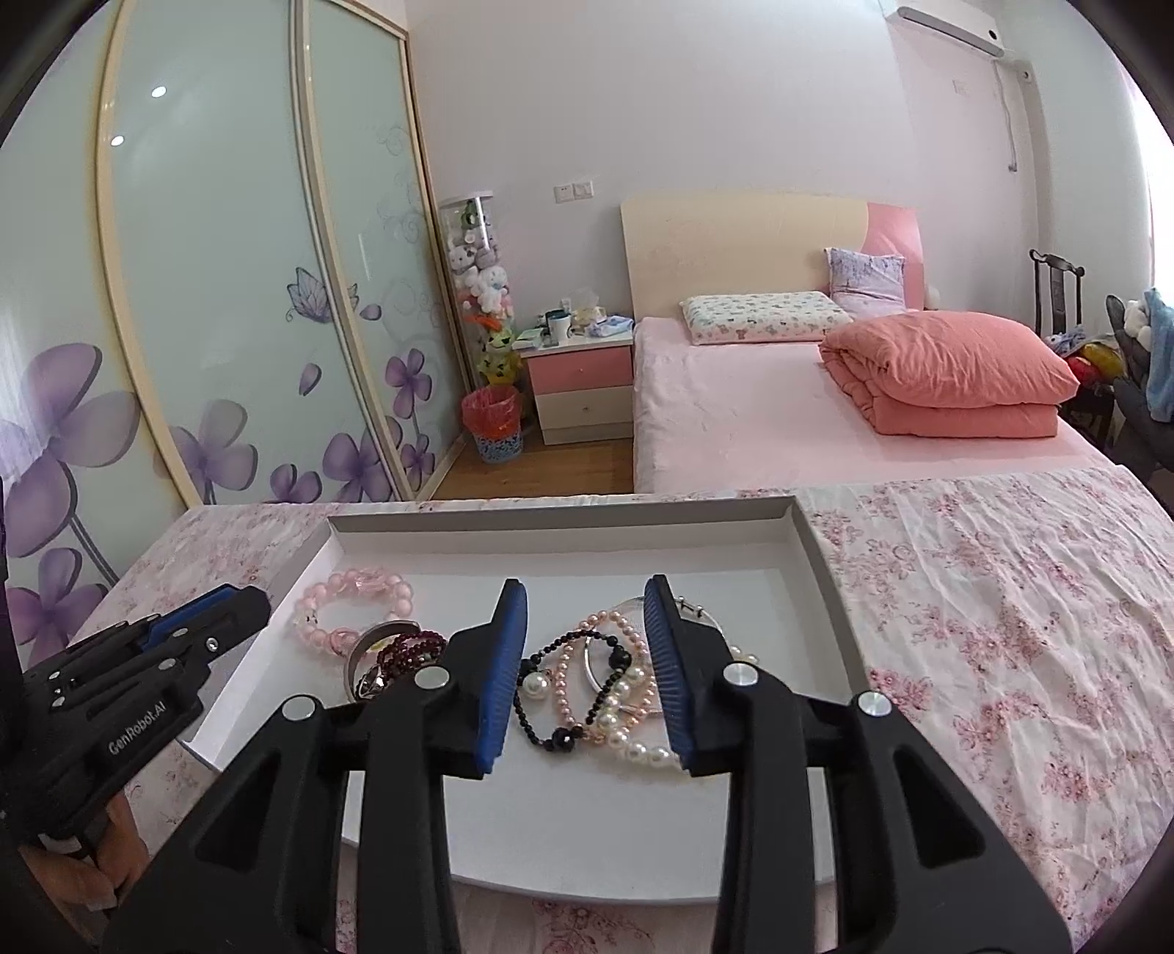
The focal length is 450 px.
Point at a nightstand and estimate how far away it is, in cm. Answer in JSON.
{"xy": [580, 382], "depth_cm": 185.4}
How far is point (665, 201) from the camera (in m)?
1.683
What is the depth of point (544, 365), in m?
1.834
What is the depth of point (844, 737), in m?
0.060
